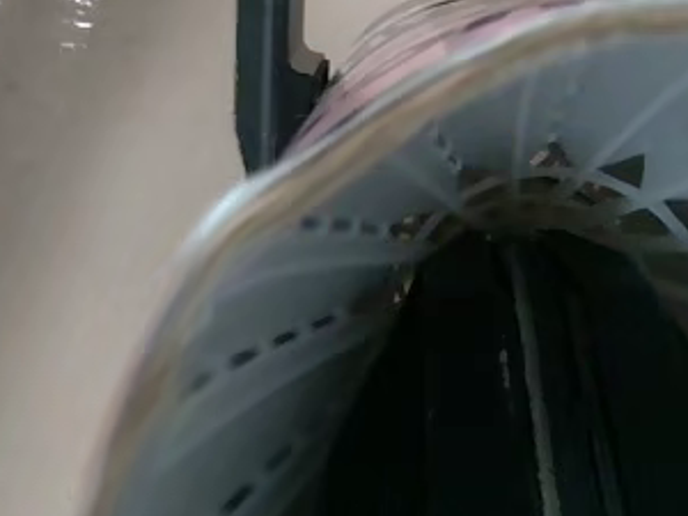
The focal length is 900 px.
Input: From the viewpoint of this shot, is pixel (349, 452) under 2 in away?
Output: no
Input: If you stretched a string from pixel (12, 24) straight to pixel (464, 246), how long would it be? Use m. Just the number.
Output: 0.18
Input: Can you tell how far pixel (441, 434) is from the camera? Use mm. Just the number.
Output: 63
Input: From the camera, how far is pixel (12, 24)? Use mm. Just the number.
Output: 225
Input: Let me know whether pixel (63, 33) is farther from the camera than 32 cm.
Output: no
